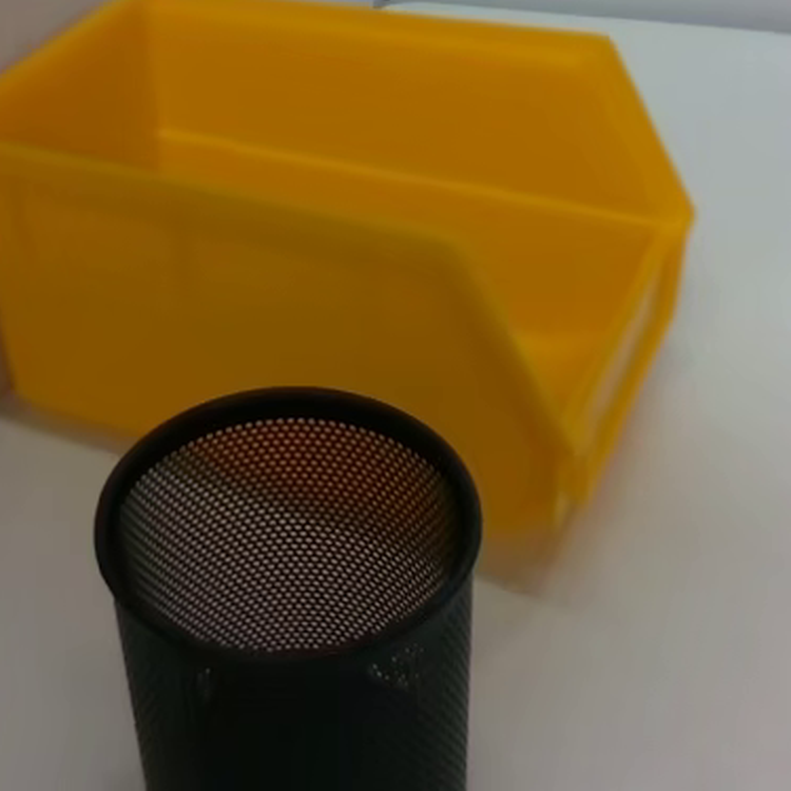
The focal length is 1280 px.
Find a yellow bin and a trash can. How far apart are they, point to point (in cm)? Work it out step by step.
Yellow bin: at (230, 190), depth ≈ 36.4 cm
Trash can: at (287, 536), depth ≈ 33.2 cm
Gap in the image plane ≈ 9.3 cm
Depth gap = 36.4 − 33.2 = 3.2 cm
Distance = √(gap in the image plane² + depth gap²) = √(9.3² + 3.2²) = 9.8 cm
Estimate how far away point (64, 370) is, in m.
0.451
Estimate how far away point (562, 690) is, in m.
0.358
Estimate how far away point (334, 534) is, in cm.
32.8
